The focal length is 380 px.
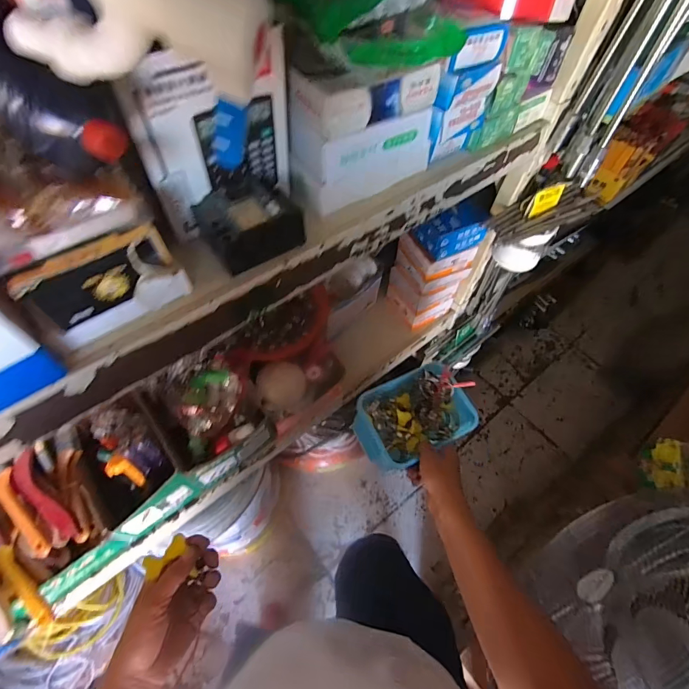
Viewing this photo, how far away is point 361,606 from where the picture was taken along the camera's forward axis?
70.2cm

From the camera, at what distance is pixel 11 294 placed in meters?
0.220

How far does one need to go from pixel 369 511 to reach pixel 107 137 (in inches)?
54.93

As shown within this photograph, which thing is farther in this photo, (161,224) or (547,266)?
(547,266)

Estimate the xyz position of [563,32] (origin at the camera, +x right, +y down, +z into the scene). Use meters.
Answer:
(0.241, -0.343, 0.413)

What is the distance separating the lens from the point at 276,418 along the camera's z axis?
0.620 metres

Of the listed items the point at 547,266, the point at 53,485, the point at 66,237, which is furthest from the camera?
the point at 547,266

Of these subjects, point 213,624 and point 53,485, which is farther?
point 213,624

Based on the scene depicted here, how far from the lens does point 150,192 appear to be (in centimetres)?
29.4

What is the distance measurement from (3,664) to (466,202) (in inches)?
51.60

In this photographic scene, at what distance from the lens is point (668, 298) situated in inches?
74.96

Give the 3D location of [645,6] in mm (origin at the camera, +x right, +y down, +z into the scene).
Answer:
(304, -341, 380)

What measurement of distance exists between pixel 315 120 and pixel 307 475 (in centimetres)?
127.8

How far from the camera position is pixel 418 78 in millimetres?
327

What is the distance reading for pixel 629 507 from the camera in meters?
0.776

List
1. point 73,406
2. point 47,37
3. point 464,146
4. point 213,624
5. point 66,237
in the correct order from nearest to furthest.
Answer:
point 47,37 → point 66,237 → point 73,406 → point 464,146 → point 213,624

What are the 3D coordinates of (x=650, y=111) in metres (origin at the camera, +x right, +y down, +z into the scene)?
(0.900, -0.685, 1.106)

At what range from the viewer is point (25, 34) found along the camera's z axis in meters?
0.155

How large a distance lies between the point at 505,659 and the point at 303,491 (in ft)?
3.599

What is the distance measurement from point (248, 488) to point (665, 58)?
3.227 feet

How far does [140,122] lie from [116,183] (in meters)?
0.058

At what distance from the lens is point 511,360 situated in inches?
70.68

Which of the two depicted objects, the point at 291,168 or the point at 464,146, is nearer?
the point at 291,168
